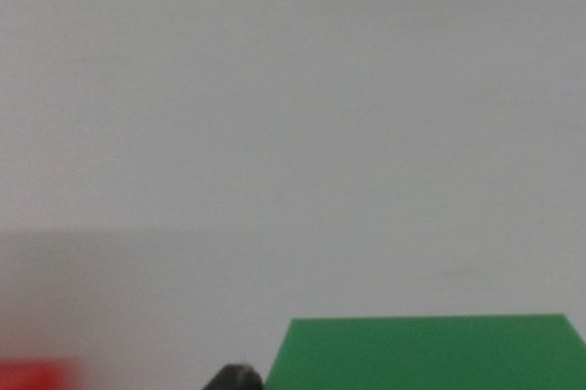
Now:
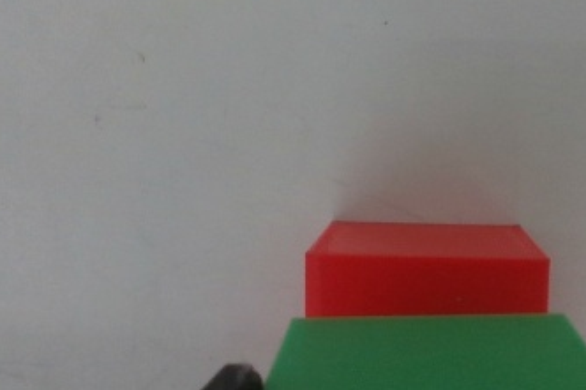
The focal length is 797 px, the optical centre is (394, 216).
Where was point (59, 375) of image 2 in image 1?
out of view
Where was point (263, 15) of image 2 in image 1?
out of view
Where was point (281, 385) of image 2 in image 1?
on the gripper
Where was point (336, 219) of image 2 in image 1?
out of view
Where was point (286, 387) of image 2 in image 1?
on the gripper
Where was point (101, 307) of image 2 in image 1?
out of view
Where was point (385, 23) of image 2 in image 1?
out of view
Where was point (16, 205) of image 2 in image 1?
out of view
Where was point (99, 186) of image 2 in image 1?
out of view
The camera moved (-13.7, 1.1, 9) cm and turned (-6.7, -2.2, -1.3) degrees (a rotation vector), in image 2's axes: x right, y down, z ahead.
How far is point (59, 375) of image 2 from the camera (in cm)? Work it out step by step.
Match in image 1: out of view, so can't triangulate
Estimated depth ≈ 21.5 cm
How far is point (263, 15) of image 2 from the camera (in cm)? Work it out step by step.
Match in image 1: out of view, so can't triangulate
Estimated depth ≈ 20.1 cm
